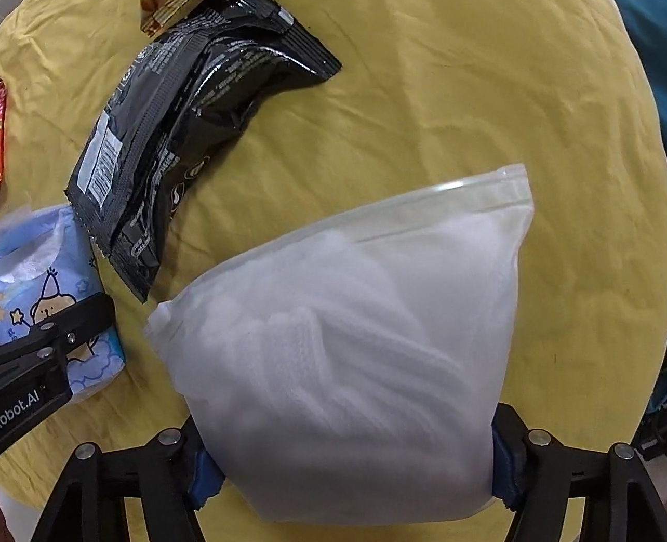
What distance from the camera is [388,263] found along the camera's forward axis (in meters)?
0.07

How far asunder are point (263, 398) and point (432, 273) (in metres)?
0.05

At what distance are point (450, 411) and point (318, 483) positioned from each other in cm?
3.9

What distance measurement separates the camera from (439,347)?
6.4cm

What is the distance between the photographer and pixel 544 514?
38 mm

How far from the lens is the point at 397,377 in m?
0.07

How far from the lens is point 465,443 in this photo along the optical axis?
0.209 ft

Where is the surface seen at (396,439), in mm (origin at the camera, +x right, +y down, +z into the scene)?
(14, 39, 65)

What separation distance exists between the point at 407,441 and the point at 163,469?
0.06 m

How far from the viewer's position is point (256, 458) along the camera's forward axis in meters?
0.07

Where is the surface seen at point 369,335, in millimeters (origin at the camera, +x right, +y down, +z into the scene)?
(7, 13, 65)

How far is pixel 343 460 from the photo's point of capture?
0.220 feet

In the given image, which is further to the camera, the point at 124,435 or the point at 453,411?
the point at 124,435

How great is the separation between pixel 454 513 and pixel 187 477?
0.238ft

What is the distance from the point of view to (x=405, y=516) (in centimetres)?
6.8

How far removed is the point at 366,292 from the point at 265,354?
2.6 centimetres

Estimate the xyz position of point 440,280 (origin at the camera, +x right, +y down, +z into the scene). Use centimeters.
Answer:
(2.3, 0.2, 6.5)

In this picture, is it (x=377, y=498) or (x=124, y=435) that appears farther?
(x=124, y=435)

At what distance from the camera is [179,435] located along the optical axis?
0.07m
